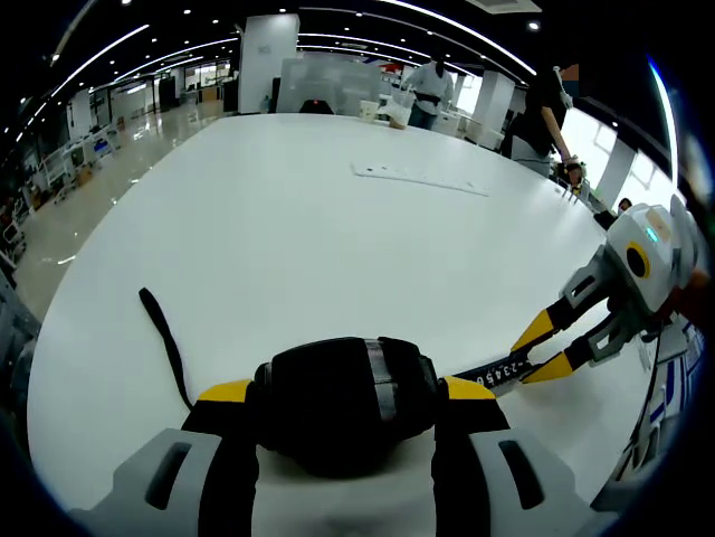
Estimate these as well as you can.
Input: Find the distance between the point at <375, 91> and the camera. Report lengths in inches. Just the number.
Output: 32.4
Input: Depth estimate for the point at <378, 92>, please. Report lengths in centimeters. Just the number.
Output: 82.5
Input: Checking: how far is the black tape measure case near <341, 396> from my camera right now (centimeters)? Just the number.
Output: 7.1
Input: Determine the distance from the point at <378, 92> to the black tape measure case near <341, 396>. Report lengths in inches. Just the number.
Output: 44.9
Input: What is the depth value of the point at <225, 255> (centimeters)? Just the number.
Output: 21.8
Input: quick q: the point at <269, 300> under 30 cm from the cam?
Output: yes
